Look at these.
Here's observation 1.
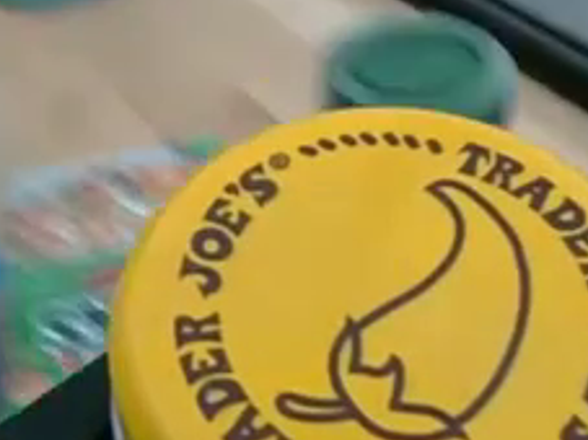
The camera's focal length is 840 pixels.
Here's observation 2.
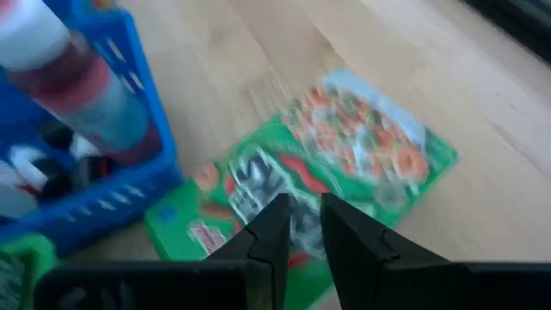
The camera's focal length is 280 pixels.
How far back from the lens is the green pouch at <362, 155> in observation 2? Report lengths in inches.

Approximately 4.9 inches

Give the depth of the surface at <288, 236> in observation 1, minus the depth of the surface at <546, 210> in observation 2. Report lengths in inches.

-2.8 inches

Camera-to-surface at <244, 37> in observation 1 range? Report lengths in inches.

Approximately 16.3 inches

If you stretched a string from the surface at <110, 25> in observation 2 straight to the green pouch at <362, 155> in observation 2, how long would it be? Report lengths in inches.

Approximately 6.2 inches

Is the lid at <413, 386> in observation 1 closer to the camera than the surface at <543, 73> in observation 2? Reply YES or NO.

YES

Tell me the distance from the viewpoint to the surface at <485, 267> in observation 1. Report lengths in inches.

Approximately 2.7 inches

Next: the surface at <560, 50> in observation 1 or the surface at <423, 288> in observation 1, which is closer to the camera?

The surface at <423, 288> in observation 1

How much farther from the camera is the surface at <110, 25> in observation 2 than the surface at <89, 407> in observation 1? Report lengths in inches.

3.1 inches

